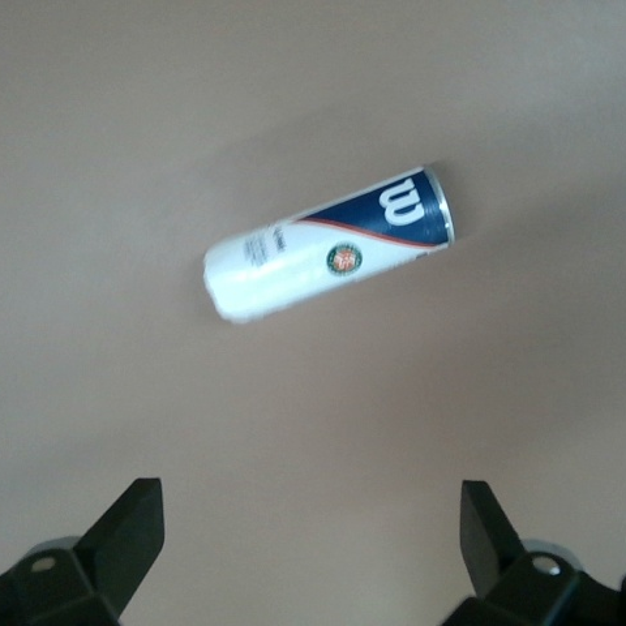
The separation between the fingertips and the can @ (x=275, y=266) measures 28 centimetres.
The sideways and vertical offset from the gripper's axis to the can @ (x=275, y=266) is 5 centimetres to the left and 8 centimetres up.
